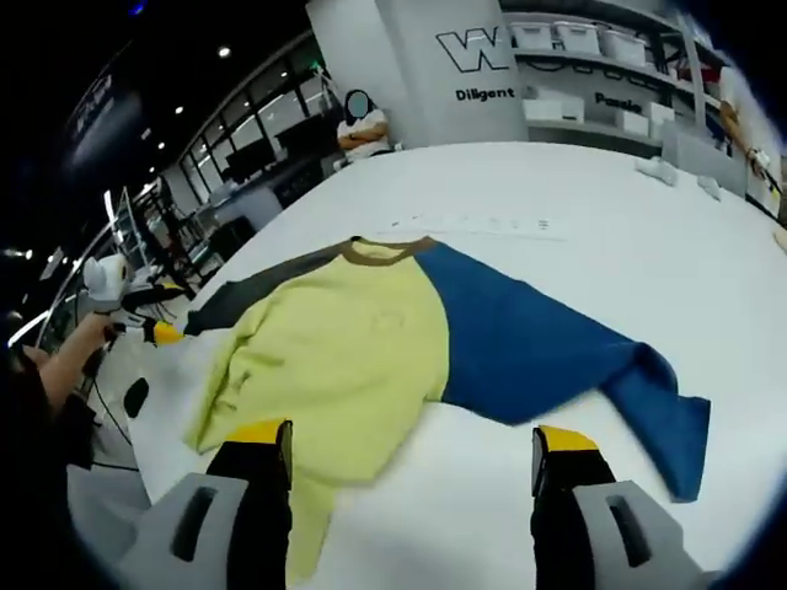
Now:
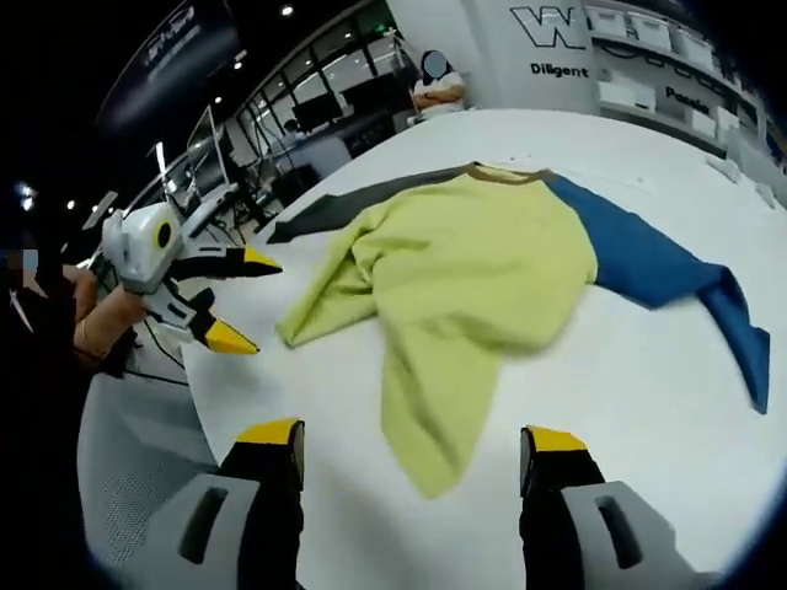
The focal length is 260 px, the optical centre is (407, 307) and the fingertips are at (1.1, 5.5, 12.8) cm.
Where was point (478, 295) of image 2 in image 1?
[319, 425]
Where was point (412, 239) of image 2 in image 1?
[273, 355]
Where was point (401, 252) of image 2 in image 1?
[265, 370]
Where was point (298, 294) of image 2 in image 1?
[196, 405]
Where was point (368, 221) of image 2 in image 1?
[247, 326]
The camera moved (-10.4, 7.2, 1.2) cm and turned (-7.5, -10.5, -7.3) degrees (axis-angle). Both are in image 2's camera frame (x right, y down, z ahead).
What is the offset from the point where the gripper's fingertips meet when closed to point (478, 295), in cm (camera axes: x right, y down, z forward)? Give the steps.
In image 1: (319, 425)
Lens distortion: too large to triangulate
Depth: about 20.3 cm
Right of the camera: about 5.7 cm
Down from the camera: about -1.0 cm
Offset = (right, down, depth) - fingertips = (5.7, -1.0, 20.3) - (1.1, 5.5, 12.8) = (4.6, -6.5, 7.5) cm
If I closed now, would that point be between the fingertips? no
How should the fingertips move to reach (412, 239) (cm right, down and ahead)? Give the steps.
In image 1: (273, 355)
Lens distortion: too large to triangulate
Depth: about 26.7 cm
Right of the camera: about 0.5 cm
Down from the camera: about -7.3 cm
Offset = (right, down, depth) - fingertips = (0.5, -7.3, 26.7) - (1.1, 5.5, 12.8) = (-0.6, -12.8, 13.9) cm
If I closed now, would that point be between the fingertips? no
